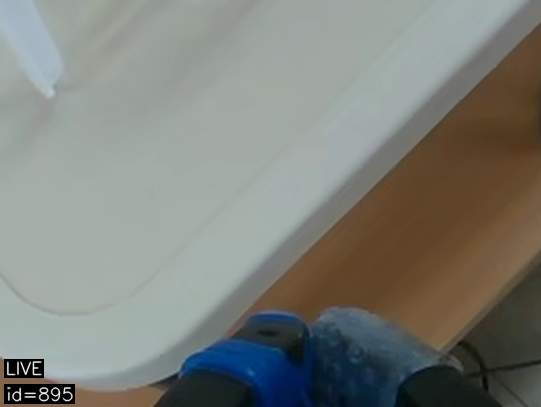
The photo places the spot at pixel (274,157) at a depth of 11.2 inches.
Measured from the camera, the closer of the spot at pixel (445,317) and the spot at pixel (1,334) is the spot at pixel (1,334).
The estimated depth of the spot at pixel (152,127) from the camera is 11.8 inches.
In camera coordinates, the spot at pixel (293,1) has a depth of 11.8 inches.
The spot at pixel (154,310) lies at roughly 10.9 inches from the camera.
